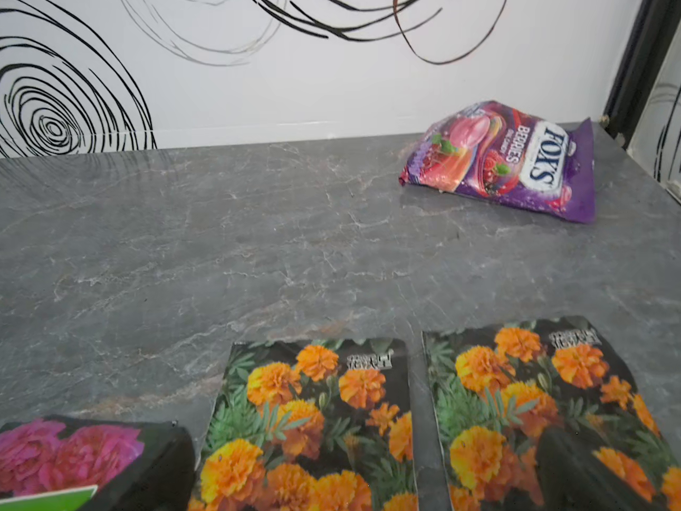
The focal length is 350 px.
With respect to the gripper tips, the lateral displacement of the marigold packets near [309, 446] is 3.1cm left.
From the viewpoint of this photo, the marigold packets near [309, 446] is 18.4cm away.
